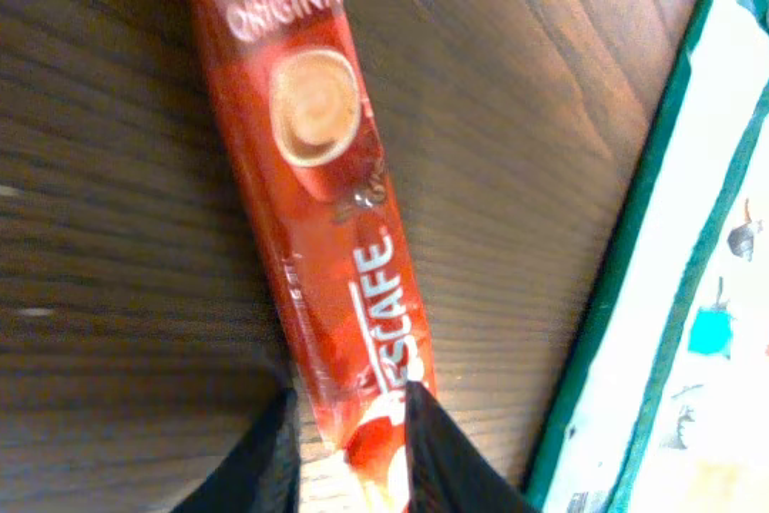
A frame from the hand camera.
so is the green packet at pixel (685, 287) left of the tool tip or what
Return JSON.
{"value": false}
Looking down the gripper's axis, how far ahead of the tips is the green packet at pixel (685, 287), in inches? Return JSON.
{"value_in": 4.0}
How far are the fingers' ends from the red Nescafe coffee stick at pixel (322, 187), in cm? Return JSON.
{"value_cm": 5.0}
